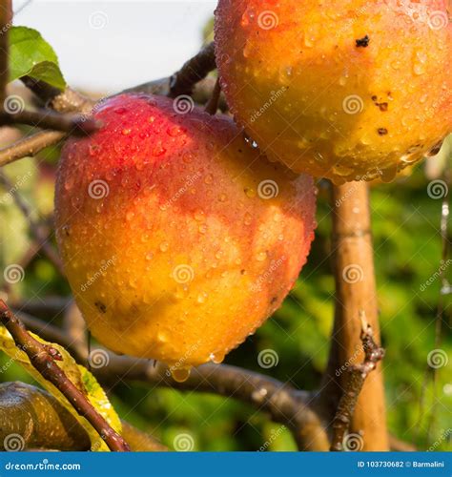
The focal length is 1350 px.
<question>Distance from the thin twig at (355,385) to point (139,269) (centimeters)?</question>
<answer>roughly 7.8 centimeters</answer>
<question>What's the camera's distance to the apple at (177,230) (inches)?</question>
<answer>The apple at (177,230) sits about 15.9 inches away.</answer>
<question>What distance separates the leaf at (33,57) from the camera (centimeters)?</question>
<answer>The camera is 41.0 centimeters from the leaf at (33,57).</answer>
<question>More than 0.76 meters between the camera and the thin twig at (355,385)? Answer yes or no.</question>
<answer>No.</answer>
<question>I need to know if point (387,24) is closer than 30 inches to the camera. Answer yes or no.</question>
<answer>Yes.</answer>
